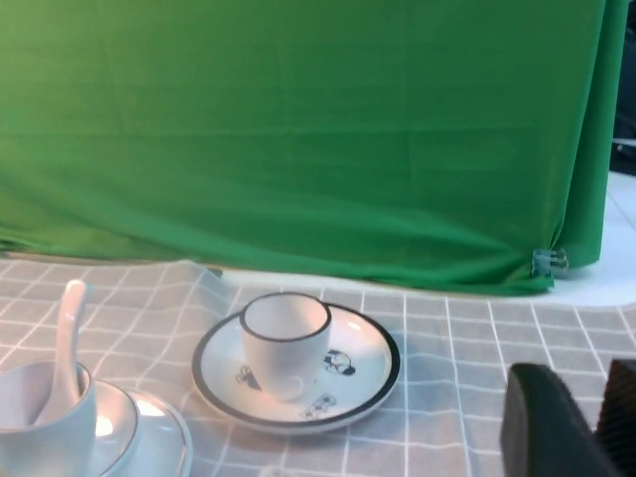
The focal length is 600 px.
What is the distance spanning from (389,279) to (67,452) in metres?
0.402

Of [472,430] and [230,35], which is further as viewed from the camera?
[230,35]

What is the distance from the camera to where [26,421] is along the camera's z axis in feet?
1.389

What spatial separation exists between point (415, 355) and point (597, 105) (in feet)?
1.008

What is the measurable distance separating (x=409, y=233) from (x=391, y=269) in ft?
0.170

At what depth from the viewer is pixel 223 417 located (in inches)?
20.11

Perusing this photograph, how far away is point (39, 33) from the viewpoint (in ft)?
2.191

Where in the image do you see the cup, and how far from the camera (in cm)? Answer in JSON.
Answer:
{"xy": [34, 430], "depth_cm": 39.2}

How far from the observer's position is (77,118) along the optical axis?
27.91 inches

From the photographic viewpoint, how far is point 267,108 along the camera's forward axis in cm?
65.8

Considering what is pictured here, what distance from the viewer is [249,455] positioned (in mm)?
473

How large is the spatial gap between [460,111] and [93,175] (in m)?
0.434

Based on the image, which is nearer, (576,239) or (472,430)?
(472,430)

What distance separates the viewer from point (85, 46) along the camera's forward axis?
2.184 feet

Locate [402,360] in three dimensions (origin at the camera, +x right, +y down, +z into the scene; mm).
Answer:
(82, 119, 577)

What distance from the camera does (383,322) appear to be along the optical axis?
2.078 ft

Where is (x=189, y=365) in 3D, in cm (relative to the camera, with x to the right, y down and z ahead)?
(-11.9, 11.8, 56.8)

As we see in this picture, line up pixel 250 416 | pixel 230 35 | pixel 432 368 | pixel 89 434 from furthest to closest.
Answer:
pixel 230 35 > pixel 432 368 > pixel 250 416 > pixel 89 434
